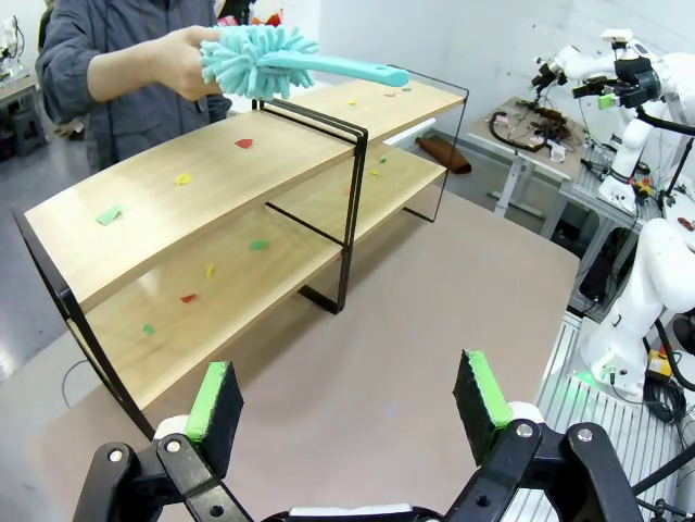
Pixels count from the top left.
- From where this photo was taken, how far away is point (x=424, y=274)? Answer in a sentence.
- The camera is separated from point (x=424, y=274) by 85.0cm.
- Need to know the nearer one: point (x=340, y=177) or point (x=312, y=444). Answer in a sentence.
- Comparing point (x=340, y=177) with point (x=312, y=444), the nearer to the camera is point (x=312, y=444).
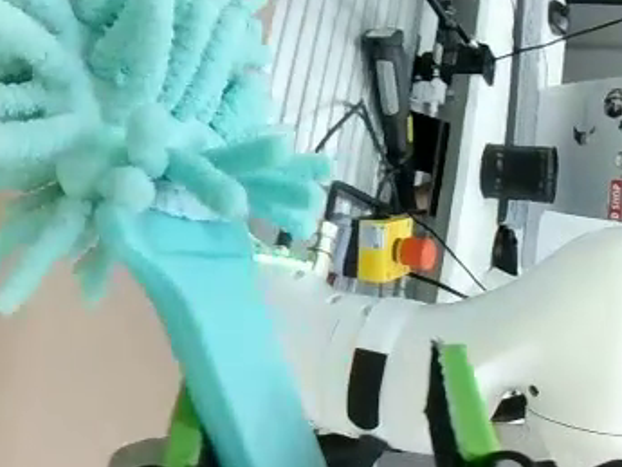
- From where this photo was taken, how far away is point (x=341, y=393)? Answer in a sentence.
- The camera is separated from point (x=341, y=393) by 44.6cm.
- Need to know the nearer one: point (x=574, y=92) or point (x=6, y=446). Answer in a sentence.
- Comparing point (x=574, y=92) with point (x=6, y=446), the nearer to the camera is point (x=6, y=446).
